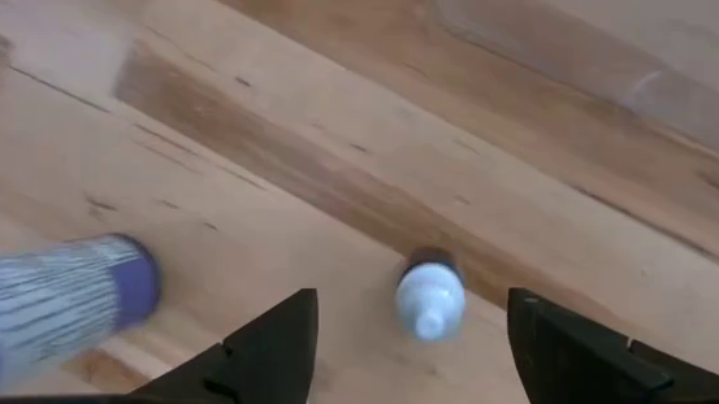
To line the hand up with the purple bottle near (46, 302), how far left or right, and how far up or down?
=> left 9.6 cm / up 0.1 cm
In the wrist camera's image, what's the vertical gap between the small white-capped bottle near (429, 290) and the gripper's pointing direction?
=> up 0.8 cm
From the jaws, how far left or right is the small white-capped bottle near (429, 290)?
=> right 0.2 cm
